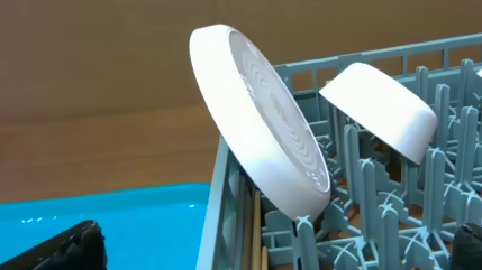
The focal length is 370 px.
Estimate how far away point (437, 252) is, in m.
0.276
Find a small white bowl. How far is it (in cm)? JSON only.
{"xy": [363, 92], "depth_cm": 31.5}
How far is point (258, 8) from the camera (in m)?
0.570
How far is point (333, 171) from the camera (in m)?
0.395
